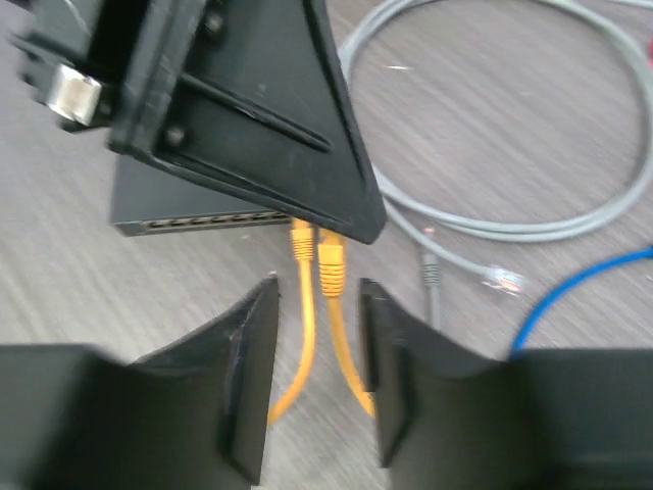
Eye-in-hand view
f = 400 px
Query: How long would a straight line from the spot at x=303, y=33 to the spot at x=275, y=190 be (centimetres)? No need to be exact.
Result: 4 centimeters
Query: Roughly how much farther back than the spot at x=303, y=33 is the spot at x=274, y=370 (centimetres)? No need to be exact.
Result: 15 centimeters
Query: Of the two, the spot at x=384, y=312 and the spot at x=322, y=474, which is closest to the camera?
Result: The spot at x=384, y=312
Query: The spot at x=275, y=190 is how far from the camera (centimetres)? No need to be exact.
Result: 12 centimeters
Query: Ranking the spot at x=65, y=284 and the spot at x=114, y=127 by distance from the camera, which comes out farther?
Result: The spot at x=65, y=284
